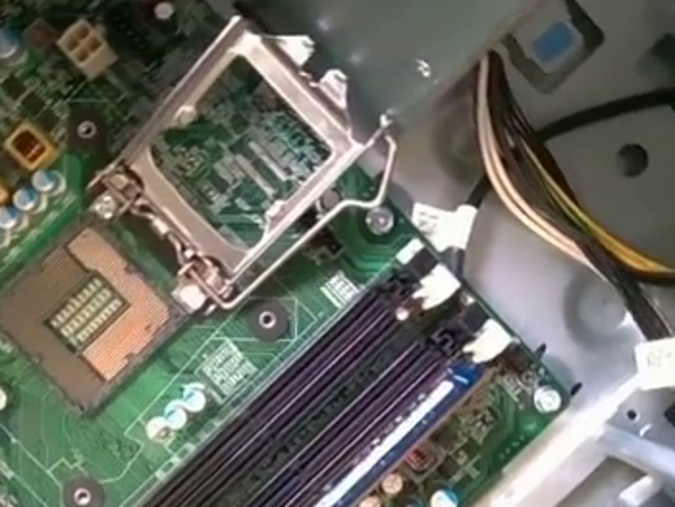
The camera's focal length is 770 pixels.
Depth to the open processor socket near (234,178), please. Measure in cm.
22.1 cm.
Which of the spot at (562,363) and the ram near (382,444) is at the front, depth-wise?
The ram near (382,444).
The ram near (382,444) from the open processor socket near (234,178), distance in cm?
8.6 cm.
Tell me how far into the scene the spot at (24,130) sits, measured from the camera. Measure in cm.
20.8 cm.
Which of these two is further from the camera: the spot at (380,89), the spot at (143,47)?
The spot at (143,47).
Tell me the distance from the camera to the spot at (64,432). Measure in cm.
21.2 cm.
